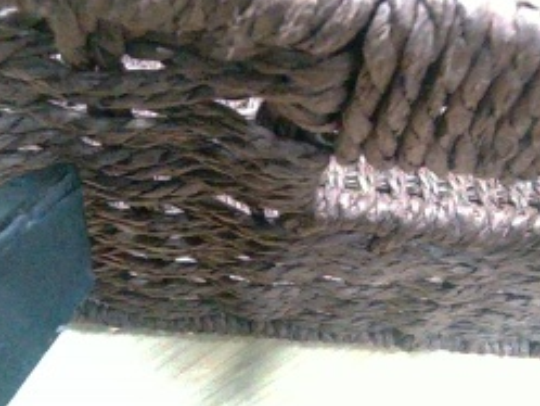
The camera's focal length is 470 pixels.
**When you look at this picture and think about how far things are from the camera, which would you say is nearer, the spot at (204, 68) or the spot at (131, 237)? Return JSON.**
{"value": "spot at (204, 68)"}

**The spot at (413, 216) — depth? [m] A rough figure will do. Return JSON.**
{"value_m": 0.10}

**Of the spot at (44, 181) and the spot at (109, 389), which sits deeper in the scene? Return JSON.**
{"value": "spot at (109, 389)"}

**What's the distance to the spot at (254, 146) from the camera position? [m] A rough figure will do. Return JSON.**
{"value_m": 0.07}

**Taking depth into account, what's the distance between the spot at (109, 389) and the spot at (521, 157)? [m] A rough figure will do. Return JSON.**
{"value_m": 0.13}

